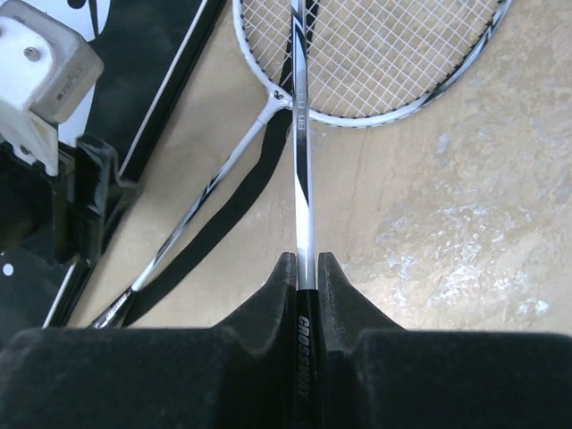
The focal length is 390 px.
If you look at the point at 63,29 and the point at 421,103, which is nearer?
the point at 63,29

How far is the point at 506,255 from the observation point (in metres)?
0.29

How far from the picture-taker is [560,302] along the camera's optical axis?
28.3 centimetres

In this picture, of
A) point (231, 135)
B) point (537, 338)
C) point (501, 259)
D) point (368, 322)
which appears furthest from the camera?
point (231, 135)

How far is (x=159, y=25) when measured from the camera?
0.33m

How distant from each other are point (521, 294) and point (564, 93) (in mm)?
155

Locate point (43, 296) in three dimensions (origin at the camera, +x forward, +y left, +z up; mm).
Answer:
(363, 219, -74)

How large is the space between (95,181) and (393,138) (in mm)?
212

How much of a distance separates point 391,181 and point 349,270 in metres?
0.08

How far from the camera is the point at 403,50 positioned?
295mm

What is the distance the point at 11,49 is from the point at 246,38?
181mm

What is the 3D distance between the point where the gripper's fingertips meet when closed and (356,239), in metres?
0.17

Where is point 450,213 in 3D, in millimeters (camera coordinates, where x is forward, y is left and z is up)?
(297, -130, 1)

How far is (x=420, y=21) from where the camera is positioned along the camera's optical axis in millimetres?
291

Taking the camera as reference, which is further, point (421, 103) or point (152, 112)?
point (152, 112)

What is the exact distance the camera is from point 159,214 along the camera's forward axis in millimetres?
352

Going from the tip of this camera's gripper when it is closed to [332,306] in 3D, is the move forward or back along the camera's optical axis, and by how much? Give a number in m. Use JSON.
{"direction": "back", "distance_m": 0.058}

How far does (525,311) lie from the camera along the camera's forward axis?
11.38 inches

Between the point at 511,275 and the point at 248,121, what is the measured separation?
0.24 metres

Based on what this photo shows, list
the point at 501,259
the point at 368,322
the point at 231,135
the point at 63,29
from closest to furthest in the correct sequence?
the point at 368,322 < the point at 63,29 < the point at 501,259 < the point at 231,135

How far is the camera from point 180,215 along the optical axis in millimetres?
348

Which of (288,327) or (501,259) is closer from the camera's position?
(288,327)

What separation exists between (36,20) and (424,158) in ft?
0.83

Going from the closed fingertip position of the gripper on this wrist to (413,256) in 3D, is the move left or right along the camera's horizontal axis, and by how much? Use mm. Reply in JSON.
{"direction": "right", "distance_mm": 94}

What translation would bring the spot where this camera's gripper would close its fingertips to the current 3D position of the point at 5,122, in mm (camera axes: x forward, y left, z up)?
(51, 147, 63)

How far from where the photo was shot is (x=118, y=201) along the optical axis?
0.947 feet

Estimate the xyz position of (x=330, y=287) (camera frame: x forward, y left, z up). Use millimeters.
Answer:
(104, -12, -20)
